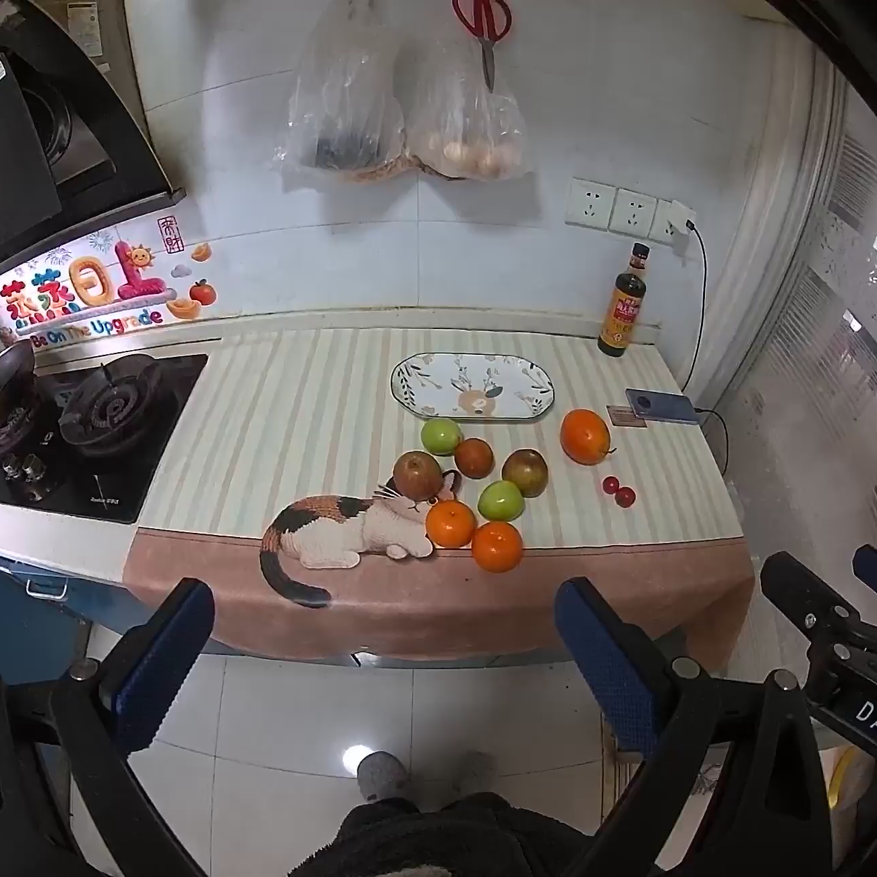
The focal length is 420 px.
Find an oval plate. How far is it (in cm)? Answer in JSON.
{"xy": [471, 388], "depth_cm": 69.4}
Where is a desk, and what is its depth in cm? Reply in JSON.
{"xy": [280, 432], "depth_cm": 66.4}
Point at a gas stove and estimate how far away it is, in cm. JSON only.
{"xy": [104, 432], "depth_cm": 64.9}
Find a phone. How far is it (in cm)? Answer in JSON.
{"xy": [660, 406], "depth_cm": 65.7}
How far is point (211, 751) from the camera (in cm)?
94.7
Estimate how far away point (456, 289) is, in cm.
75.1
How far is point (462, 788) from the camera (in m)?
0.879
